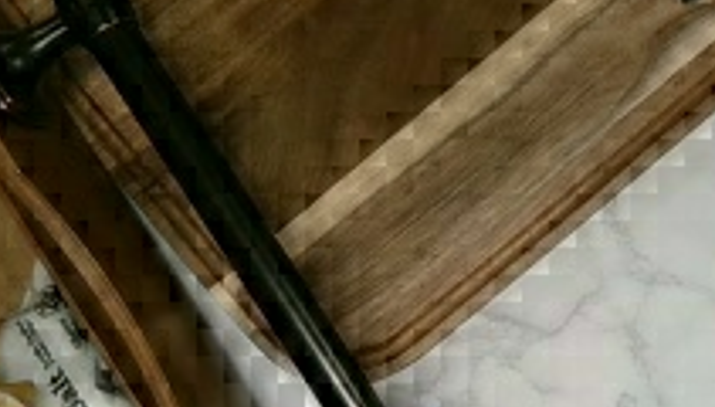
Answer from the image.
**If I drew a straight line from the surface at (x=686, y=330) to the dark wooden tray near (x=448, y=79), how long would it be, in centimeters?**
Best guess: 17 cm.

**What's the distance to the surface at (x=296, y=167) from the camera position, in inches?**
It's about 20 in away.

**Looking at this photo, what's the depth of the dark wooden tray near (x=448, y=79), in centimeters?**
It's 49 cm away.

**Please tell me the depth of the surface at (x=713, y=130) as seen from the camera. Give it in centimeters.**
The camera is 49 cm from the surface at (x=713, y=130).

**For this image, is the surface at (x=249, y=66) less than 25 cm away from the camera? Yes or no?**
no

